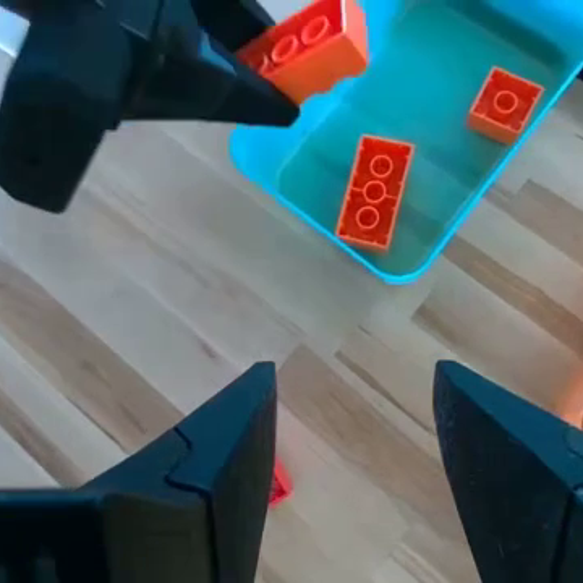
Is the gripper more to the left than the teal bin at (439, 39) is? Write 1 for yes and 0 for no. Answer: 1
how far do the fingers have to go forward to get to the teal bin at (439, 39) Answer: approximately 0.282 meters
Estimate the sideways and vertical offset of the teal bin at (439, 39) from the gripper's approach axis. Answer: right 0.072 meters, then up 0.090 meters
